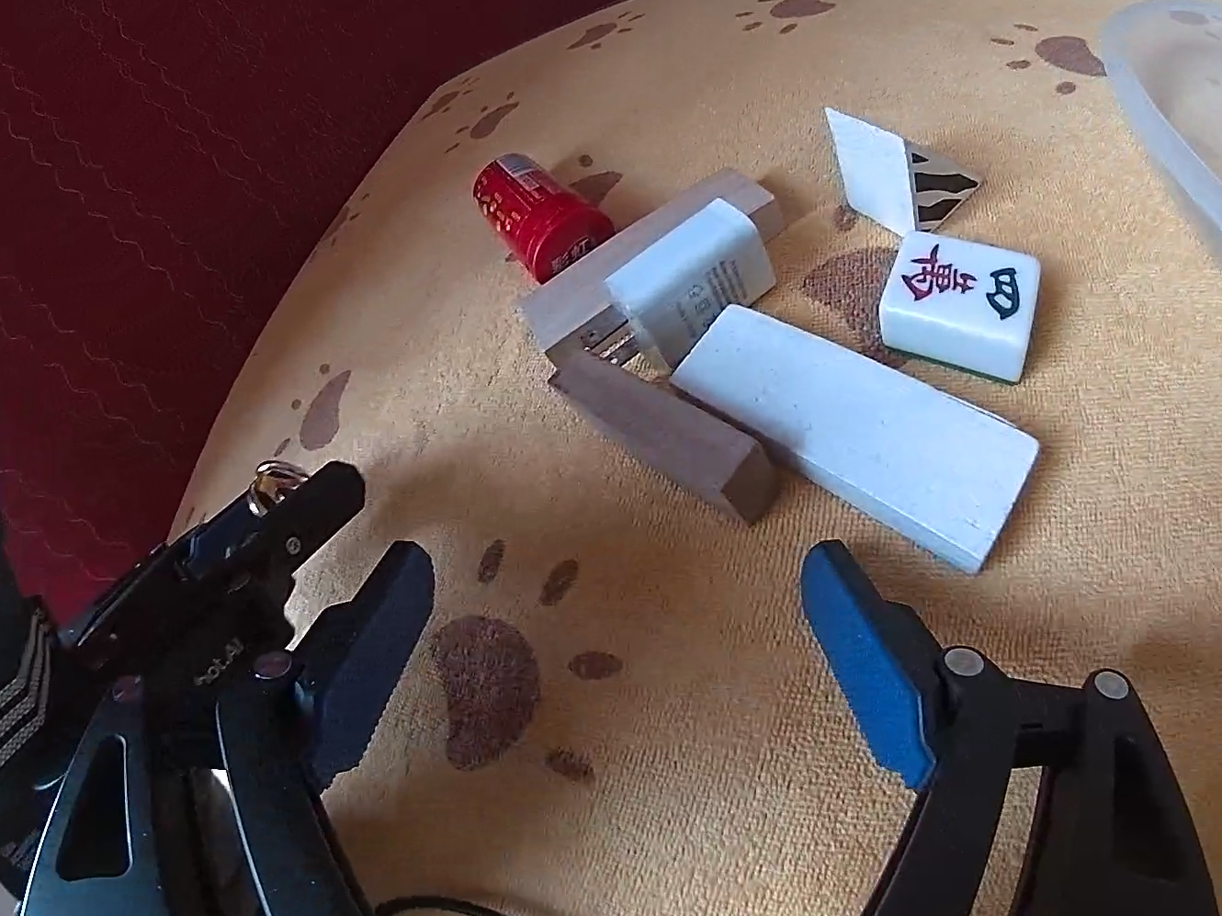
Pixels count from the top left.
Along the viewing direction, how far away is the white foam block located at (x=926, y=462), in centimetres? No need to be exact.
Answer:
10
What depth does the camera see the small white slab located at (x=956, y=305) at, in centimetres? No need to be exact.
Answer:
11
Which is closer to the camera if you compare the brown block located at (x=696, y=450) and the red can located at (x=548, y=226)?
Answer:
brown block
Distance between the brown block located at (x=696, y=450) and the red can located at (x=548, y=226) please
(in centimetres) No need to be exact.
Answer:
11
